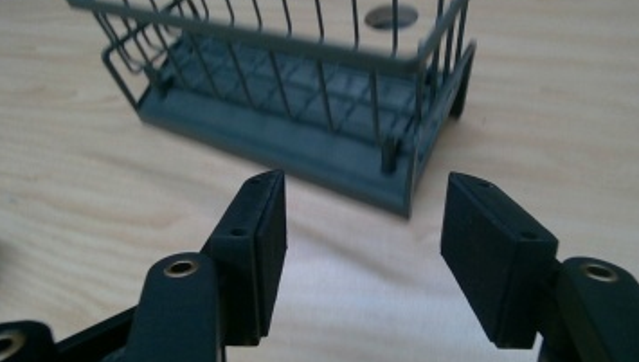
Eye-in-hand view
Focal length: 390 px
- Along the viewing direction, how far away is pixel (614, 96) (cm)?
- 25.4 centimeters
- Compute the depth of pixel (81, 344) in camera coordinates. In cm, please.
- 6.4 centimeters
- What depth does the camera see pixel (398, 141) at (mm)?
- 212 millimeters
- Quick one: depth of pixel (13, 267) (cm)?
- 24.5 centimeters
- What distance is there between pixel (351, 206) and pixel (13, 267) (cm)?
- 21.2 centimeters
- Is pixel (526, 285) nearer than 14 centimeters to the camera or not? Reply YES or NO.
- YES
